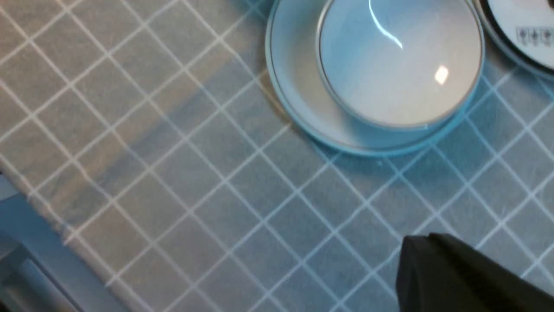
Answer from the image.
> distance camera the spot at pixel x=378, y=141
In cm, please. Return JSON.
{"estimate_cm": 32.6}
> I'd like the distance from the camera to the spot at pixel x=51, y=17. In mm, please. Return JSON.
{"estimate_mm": 323}
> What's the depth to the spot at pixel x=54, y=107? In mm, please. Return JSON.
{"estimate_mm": 321}
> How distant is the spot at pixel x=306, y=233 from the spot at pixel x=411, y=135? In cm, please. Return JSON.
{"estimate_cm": 12.1}
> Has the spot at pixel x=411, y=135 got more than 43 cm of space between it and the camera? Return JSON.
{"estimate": false}
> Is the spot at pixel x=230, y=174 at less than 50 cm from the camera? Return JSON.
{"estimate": true}
